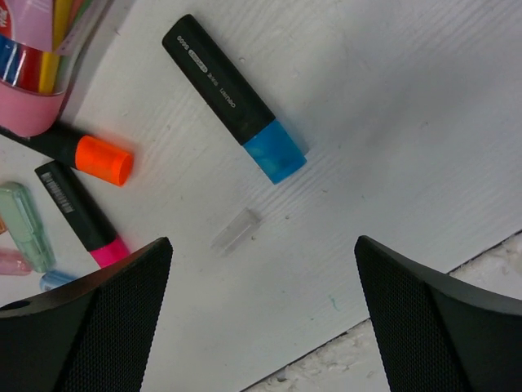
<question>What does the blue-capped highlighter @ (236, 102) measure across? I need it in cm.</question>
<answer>2.6</answer>
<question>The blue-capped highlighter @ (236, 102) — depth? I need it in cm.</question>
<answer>18.1</answer>
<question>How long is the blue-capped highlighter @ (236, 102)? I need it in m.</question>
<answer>0.104</answer>
